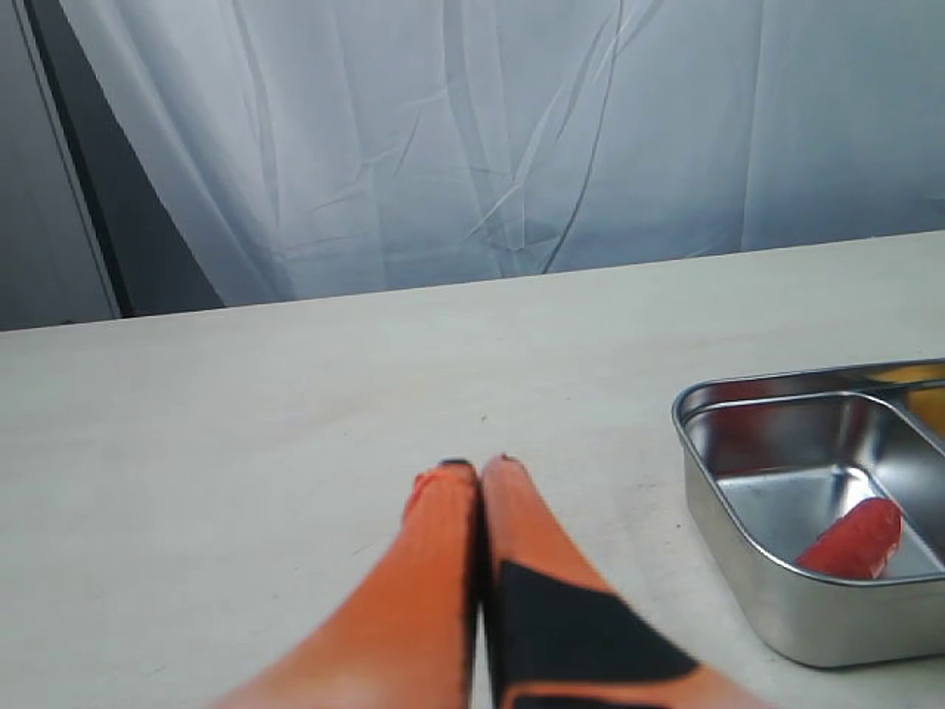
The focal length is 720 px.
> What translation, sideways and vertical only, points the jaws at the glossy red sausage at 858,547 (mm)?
180 millimetres to the right, 148 millimetres down.
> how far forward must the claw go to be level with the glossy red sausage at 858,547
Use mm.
185 millimetres.
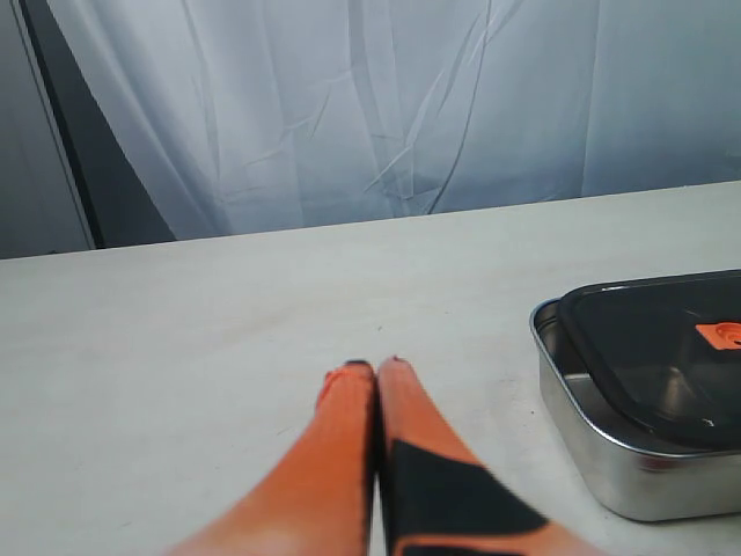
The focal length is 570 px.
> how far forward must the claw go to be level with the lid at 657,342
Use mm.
231 millimetres.
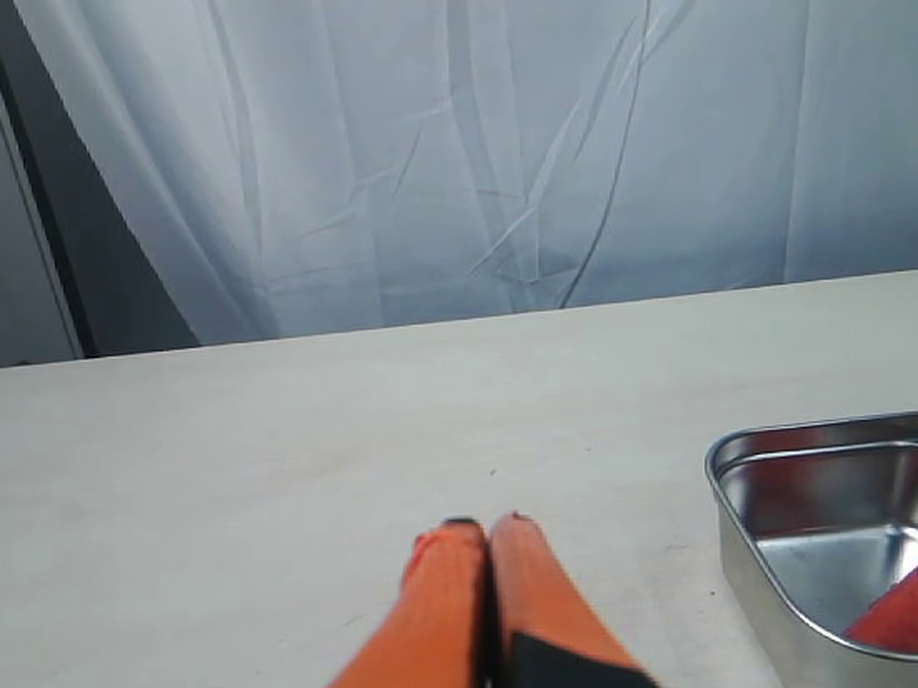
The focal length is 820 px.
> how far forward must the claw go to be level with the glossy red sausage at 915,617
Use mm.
185 millimetres.
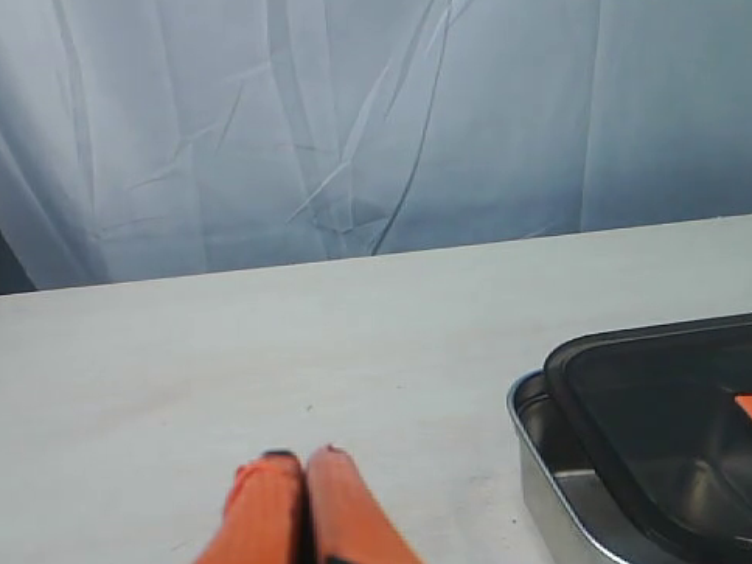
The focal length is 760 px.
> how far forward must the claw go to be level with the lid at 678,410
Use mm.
273 millimetres.
